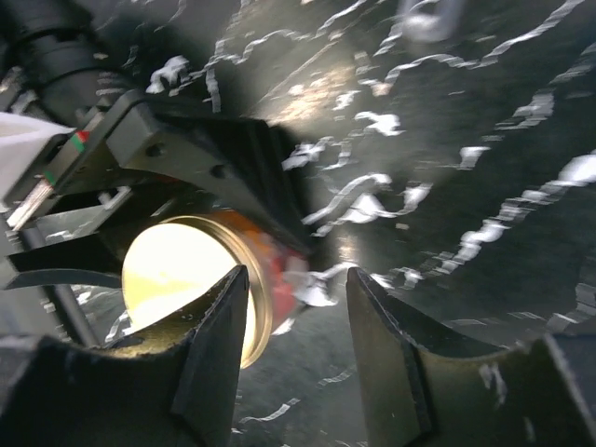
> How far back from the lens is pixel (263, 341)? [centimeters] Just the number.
17.7
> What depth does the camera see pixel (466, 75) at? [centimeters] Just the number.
18.0
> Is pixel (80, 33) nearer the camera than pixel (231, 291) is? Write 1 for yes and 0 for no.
0
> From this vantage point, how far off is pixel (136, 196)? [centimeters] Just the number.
20.7
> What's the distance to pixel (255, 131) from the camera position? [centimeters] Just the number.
19.6
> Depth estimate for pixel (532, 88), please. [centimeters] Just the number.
17.0
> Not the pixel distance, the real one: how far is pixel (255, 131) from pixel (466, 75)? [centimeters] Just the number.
11.0
